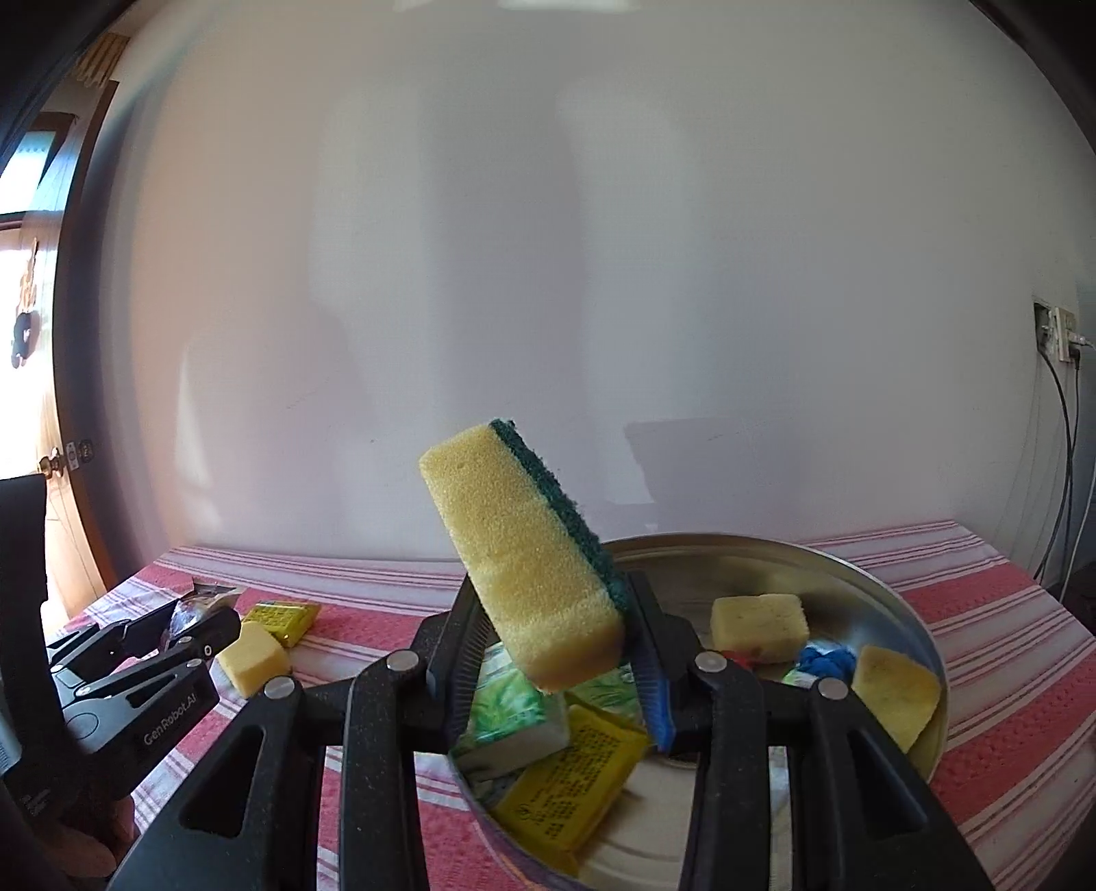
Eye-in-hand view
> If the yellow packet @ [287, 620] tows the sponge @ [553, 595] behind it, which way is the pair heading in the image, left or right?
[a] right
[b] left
b
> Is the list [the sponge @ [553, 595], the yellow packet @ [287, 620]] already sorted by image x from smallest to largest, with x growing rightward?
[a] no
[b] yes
a
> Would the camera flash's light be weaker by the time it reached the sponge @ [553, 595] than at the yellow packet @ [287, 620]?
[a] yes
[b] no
b
